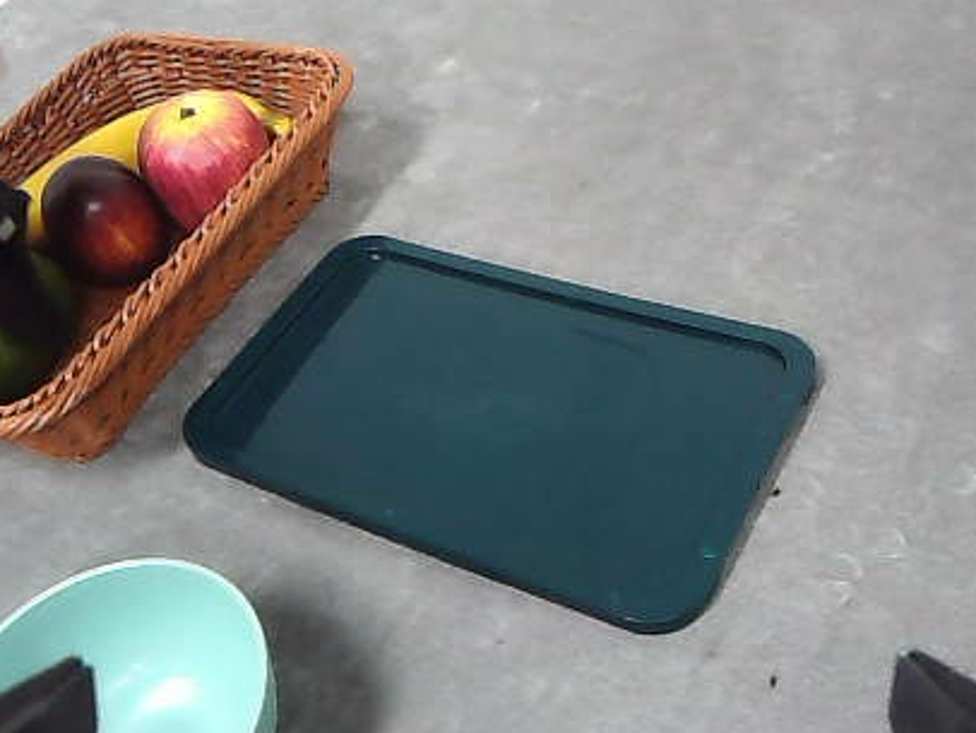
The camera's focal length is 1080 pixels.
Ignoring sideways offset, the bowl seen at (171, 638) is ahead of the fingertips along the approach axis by 0.26m.
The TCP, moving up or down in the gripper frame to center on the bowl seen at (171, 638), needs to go 0.16m down.
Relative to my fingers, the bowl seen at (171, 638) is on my left.
